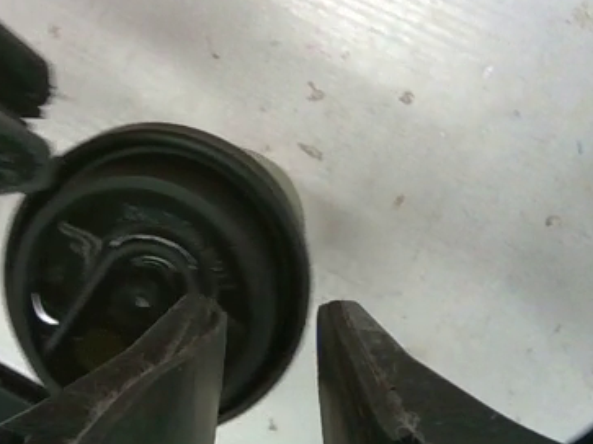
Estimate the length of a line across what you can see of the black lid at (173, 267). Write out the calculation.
Actual span ≈ 8.1 cm
Edges: (11, 236), (307, 294)
Span in the image = √((307 - 11)² + (294 - 236)²) = 302 px
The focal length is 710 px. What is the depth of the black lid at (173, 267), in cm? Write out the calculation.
Distance = focal length · actual span / span in the image = 710 · 8.1 / 302 = 19.0 cm
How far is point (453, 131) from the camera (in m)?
0.289
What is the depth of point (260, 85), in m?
0.297
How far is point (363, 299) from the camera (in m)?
0.307
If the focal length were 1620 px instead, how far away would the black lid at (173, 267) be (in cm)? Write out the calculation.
Distance = focal length · actual span / span in the image = 1620 · 8.1 / 302 = 43.5 cm
